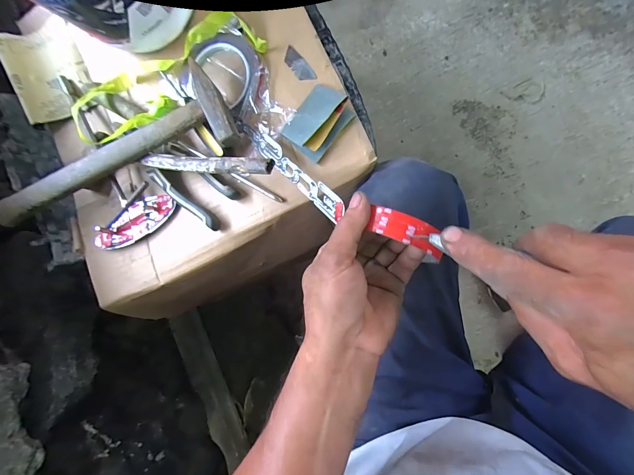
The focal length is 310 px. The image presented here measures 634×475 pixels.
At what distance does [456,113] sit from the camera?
772mm

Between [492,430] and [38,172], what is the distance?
0.627m

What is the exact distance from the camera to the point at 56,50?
430 millimetres

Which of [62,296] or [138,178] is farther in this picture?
[62,296]

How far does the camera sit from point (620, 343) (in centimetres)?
12.8

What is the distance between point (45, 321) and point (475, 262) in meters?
0.678

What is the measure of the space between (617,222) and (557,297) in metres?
0.340

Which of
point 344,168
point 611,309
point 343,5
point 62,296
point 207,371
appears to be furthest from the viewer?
point 343,5

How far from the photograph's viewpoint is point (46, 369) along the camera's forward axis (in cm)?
52.4

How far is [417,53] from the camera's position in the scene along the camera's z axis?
2.633 feet

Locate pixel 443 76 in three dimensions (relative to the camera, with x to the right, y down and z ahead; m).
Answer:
(0.324, -0.412, 0.785)

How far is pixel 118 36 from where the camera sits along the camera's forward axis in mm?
362

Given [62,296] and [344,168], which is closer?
[344,168]

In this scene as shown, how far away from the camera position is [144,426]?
2.058 ft

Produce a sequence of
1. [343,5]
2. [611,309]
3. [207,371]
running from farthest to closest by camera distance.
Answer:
[343,5], [207,371], [611,309]

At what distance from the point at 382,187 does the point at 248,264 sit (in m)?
0.201

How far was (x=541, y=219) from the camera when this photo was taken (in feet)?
2.314

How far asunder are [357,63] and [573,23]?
53.7 cm

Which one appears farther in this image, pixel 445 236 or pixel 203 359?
pixel 203 359

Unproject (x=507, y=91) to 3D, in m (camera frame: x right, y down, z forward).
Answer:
(0.477, -0.365, 0.760)

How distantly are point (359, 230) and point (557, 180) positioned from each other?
73.7 cm

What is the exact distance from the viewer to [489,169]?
2.460 feet

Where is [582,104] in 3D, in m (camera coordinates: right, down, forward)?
(0.646, -0.324, 0.732)
